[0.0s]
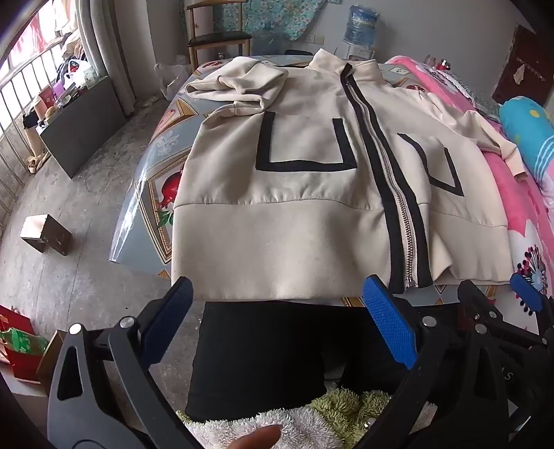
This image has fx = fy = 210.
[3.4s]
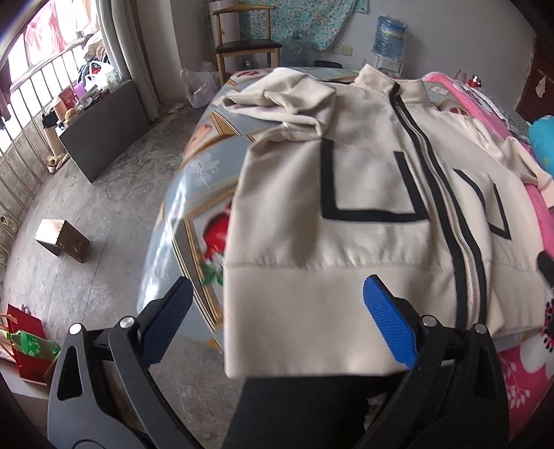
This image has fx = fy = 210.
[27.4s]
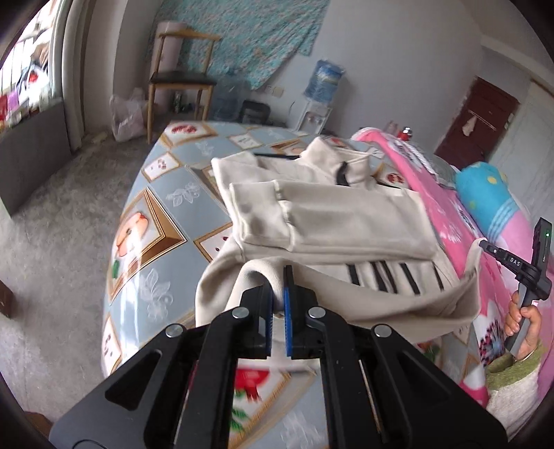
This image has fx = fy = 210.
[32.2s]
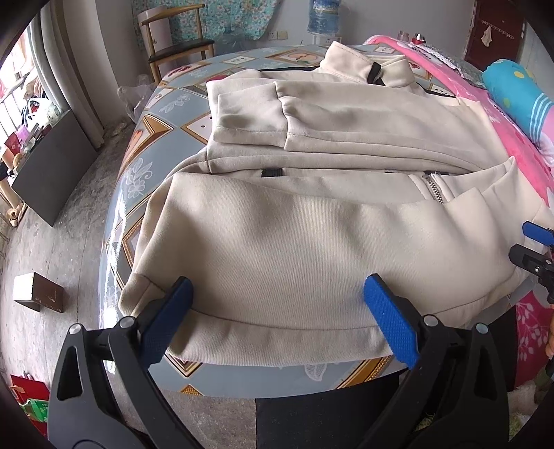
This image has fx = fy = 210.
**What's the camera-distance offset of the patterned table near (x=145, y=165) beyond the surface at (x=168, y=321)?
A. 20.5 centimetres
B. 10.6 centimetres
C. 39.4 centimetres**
B

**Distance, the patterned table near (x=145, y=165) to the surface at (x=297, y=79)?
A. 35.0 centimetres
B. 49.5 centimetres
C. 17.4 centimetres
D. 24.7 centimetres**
D

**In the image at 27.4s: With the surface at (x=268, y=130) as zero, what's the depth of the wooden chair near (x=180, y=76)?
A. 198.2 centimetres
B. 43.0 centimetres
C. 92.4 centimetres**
B

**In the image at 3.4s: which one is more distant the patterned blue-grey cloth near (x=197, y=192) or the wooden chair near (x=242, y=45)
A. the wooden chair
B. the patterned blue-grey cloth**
A

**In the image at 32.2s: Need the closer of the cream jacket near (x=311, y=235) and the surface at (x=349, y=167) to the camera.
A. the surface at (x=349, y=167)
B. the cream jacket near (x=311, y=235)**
B

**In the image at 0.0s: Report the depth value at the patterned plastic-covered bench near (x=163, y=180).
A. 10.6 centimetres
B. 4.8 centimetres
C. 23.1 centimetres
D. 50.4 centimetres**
C

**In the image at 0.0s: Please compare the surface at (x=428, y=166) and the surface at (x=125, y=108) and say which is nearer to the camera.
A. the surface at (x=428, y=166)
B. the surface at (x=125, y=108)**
A

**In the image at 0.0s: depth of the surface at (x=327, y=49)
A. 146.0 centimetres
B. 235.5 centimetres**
A

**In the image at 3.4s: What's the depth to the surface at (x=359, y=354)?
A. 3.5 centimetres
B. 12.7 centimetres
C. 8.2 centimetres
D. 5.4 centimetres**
B

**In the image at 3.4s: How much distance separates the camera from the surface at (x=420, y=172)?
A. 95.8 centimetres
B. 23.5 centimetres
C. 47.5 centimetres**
B

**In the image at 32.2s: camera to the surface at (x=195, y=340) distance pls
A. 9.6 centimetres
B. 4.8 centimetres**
A

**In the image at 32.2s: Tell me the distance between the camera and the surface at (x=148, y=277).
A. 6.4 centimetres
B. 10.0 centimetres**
B

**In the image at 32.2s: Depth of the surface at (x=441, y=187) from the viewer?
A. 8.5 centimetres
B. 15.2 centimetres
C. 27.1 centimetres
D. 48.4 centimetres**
B

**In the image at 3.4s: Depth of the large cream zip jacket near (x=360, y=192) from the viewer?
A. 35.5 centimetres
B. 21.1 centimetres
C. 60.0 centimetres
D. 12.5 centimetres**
B

